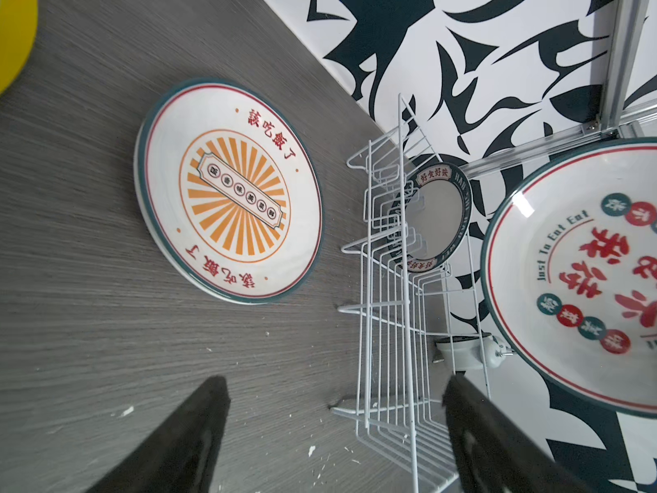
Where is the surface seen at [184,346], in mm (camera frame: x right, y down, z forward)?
(-115, 74, 223)

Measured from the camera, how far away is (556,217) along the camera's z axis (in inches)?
9.76

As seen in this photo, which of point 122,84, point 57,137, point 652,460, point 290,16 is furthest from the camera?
point 652,460

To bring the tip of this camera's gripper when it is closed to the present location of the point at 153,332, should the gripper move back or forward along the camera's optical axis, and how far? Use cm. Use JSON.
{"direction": "forward", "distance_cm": 11.1}

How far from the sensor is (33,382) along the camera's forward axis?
157 mm

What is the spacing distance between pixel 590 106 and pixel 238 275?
0.855 metres

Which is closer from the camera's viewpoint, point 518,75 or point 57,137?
point 57,137

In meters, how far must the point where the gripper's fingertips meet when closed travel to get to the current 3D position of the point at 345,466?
0.323

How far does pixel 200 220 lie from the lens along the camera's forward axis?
0.239 m

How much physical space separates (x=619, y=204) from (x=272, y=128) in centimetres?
33.2

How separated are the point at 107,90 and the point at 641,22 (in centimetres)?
70.7

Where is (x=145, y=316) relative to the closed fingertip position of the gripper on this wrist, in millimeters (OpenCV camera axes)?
(-136, 1, 108)

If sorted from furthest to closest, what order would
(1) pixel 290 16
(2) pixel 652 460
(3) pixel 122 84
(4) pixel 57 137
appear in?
1. (2) pixel 652 460
2. (1) pixel 290 16
3. (3) pixel 122 84
4. (4) pixel 57 137

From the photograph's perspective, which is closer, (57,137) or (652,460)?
(57,137)

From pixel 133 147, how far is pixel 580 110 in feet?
2.927

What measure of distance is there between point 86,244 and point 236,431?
18.2 cm

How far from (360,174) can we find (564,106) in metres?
0.535

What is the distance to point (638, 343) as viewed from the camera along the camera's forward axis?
219 mm

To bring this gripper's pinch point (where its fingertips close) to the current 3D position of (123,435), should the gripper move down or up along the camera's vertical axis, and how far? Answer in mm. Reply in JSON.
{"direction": "down", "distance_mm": 68}

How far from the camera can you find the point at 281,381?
0.961ft

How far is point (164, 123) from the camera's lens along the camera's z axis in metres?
0.216

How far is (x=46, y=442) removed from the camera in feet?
0.516

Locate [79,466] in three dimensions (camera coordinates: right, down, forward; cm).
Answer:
(-14.6, 12.0, 16.6)

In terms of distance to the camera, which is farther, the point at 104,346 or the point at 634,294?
the point at 634,294

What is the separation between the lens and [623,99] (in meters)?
0.545

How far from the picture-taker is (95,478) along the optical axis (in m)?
0.171

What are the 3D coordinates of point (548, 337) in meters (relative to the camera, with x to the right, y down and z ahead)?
(0.198, 0.076, 0.248)
